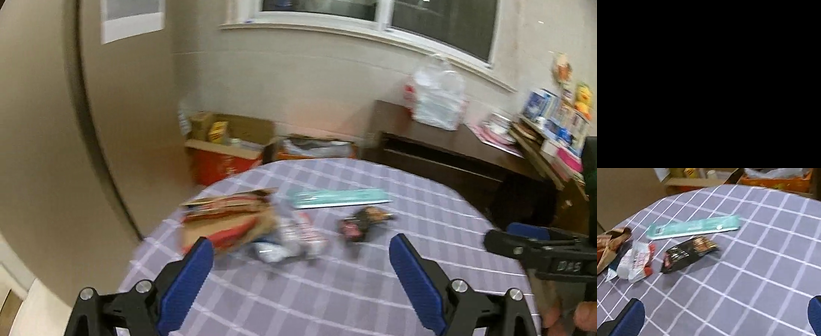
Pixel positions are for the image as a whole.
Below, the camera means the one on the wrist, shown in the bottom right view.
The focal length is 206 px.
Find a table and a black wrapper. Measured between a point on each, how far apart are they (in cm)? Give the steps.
Table: pixel (759, 269), depth ~ 24.3 cm
Black wrapper: pixel (689, 254), depth ~ 26.7 cm
Gap across the image ~ 8.9 cm
Depth gap = 26.7 - 24.3 = 2.4 cm
Total distance = sqrt(gap across the image**2 + depth gap**2) = sqrt(8.9**2 + 2.4**2) = 9.2 cm
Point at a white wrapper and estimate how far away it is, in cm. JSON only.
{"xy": [636, 262], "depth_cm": 28.5}
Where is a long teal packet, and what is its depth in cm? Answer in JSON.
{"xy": [692, 229], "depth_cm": 31.4}
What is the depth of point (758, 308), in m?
0.21
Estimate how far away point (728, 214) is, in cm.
32.4
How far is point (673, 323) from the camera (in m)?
0.22
